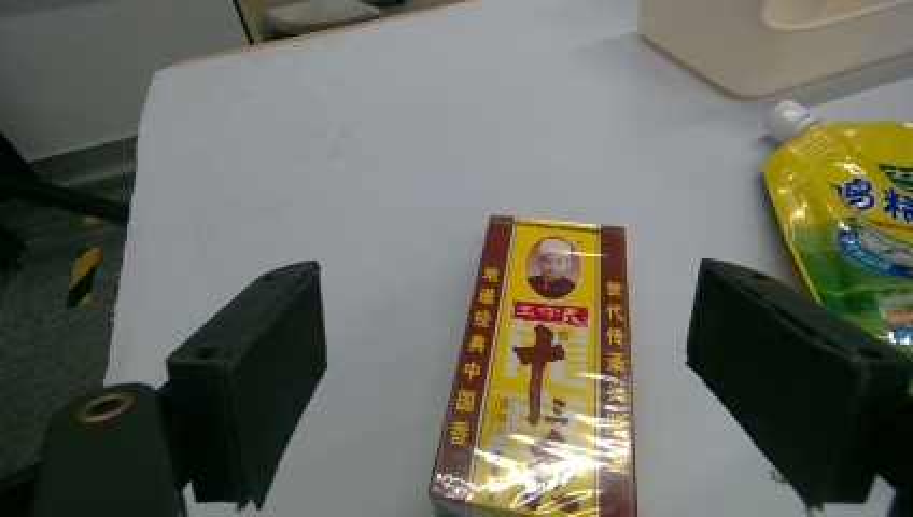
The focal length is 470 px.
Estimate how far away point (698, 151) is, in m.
0.269
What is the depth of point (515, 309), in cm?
17.5
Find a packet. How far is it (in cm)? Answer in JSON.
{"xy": [838, 171], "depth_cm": 23.3}
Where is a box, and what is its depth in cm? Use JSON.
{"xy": [537, 434], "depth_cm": 14.4}
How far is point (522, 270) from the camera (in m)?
0.188
